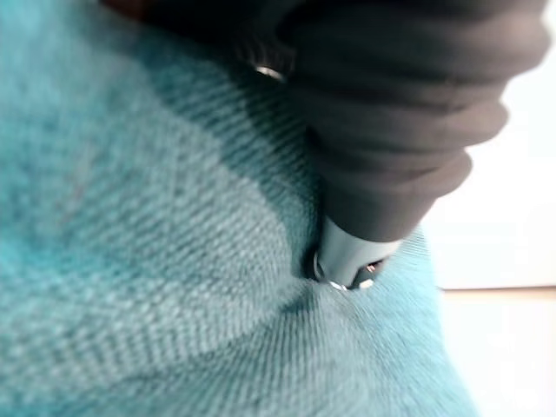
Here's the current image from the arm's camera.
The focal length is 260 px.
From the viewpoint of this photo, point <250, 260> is 7 cm away.
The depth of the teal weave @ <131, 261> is 6 cm.
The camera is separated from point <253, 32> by 7 cm.
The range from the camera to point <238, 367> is 7 cm.
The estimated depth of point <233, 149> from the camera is 7 cm.
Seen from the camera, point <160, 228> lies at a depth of 6 cm.
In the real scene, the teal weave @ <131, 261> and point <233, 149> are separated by 3 cm, point to point.
